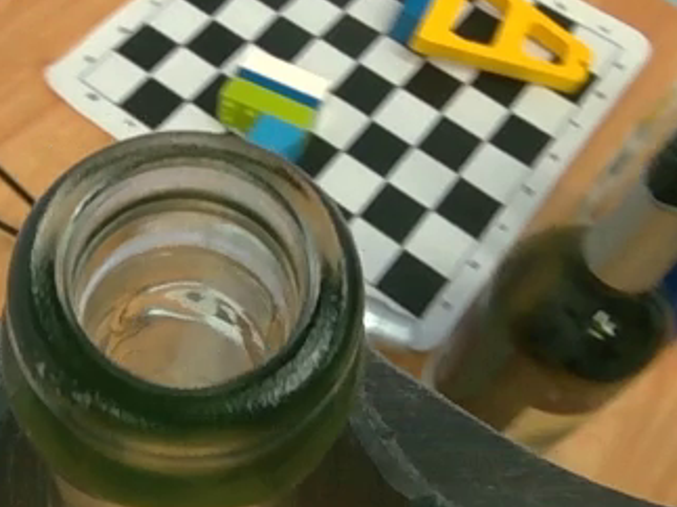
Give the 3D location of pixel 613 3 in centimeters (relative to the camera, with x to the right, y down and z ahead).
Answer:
(21.6, -20.2, 75.8)

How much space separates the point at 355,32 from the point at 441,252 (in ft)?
0.640

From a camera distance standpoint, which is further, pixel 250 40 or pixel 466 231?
pixel 250 40

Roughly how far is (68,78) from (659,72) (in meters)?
0.448

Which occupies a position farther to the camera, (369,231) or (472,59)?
(472,59)

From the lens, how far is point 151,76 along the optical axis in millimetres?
651

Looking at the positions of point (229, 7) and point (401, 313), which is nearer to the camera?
point (401, 313)

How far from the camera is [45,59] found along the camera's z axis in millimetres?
645

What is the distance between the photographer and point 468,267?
24.37 inches

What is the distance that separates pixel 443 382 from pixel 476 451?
39.7 centimetres

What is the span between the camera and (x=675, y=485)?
0.574 metres

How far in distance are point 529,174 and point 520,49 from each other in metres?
0.101

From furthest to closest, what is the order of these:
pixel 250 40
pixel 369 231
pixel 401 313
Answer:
pixel 250 40 → pixel 369 231 → pixel 401 313

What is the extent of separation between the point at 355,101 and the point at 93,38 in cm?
20.3

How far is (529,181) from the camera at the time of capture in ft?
2.164

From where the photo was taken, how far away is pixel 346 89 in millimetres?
675

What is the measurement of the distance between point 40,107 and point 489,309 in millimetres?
370

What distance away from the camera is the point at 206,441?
0.083 metres

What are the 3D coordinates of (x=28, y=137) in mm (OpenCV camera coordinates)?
(-218, -82, 610)

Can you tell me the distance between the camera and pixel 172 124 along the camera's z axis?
63.5cm

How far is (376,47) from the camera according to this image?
697 millimetres

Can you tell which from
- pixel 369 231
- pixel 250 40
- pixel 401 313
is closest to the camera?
pixel 401 313

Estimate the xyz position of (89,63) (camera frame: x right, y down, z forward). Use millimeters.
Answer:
(-185, -141, 648)
